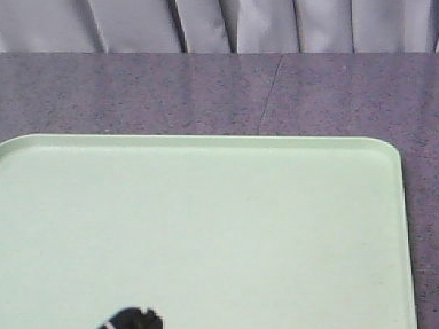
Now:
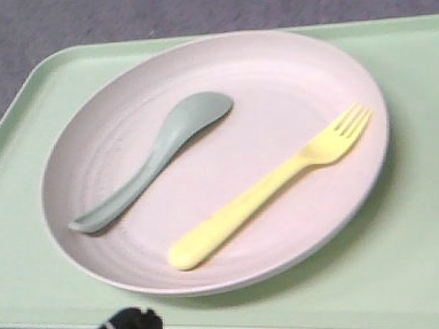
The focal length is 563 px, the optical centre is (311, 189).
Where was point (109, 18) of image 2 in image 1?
[70, 114]
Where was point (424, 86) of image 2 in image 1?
[340, 190]
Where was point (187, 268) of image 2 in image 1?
hidden
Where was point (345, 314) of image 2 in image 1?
out of view
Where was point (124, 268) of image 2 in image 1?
[50, 322]
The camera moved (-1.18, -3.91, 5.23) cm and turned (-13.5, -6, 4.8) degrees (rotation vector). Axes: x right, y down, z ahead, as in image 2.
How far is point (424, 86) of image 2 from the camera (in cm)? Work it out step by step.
Match in image 1: (340, 190)
Lens distortion: small
With the camera's turn undone = (340, 190) rotated by (13.5, 6, -4.8) degrees = (396, 49)
Shift in y = 49 − 86 = -37 px
Pixels from centre = 49 − 189 = -140 px
Depth = (focal length × move down − pixels from centre × move ahead) ÷ shift = (563 × (-3.91) − (-140) × 5.23) ÷ (-37) = (-2201.33 − (-732.2)) ÷ (-37) = -1469.13 ÷ (-37) = 39.7 cm
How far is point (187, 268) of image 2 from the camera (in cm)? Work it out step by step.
Match in image 1: hidden, so can't triangulate
Depth by eye ≈ 33.3 cm
